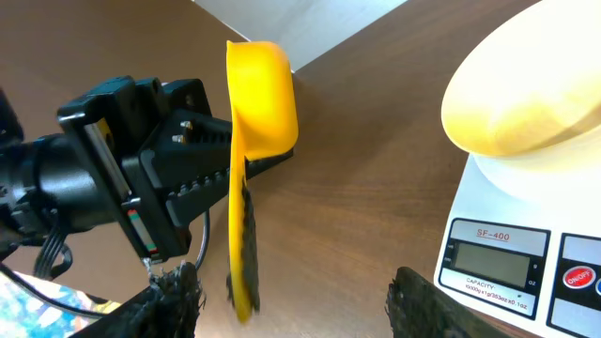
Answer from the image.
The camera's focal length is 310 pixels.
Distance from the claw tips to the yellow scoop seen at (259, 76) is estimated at nine centimetres.
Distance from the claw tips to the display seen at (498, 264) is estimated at eighteen centimetres.
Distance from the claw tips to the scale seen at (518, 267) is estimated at eighteen centimetres.
